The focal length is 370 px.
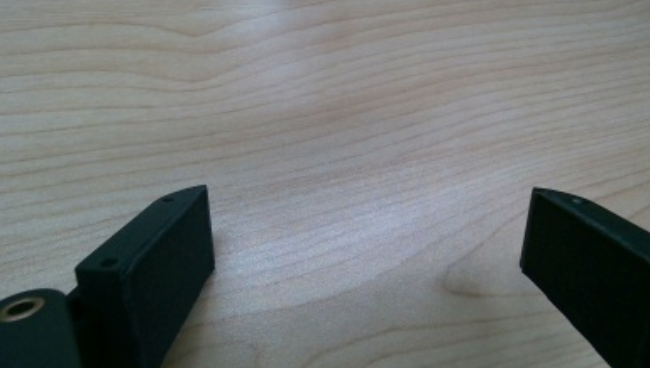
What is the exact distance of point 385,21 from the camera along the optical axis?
164 millimetres

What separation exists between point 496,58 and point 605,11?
0.087 m

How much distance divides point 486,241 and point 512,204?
0.061ft

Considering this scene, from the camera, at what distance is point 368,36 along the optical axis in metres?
0.157

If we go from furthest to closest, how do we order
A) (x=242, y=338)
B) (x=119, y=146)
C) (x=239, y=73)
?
1. (x=239, y=73)
2. (x=119, y=146)
3. (x=242, y=338)

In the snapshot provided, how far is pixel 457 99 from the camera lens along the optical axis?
0.144 meters

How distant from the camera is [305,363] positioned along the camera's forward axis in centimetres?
9.2

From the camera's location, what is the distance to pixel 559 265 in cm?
8.0

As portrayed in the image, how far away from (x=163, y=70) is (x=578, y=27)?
195 mm

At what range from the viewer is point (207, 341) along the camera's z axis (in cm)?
9.2

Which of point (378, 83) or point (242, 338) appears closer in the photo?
point (242, 338)

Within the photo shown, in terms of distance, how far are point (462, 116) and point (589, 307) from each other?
85 mm

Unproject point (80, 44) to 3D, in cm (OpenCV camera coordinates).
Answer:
(-9.0, -5.1, 13.6)

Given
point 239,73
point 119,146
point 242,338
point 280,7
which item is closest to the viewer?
point 242,338

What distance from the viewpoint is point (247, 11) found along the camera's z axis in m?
0.156

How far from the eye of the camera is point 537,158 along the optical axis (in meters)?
0.134

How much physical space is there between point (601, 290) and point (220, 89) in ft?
0.407

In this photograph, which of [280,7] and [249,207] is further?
[280,7]

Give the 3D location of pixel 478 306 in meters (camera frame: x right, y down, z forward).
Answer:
(0.044, 0.035, 0.103)

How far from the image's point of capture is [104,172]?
0.112m

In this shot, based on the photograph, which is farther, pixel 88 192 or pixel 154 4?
pixel 154 4

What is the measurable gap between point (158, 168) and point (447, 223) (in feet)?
0.302

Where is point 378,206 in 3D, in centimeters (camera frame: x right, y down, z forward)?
(1.7, 0.7, 11.6)
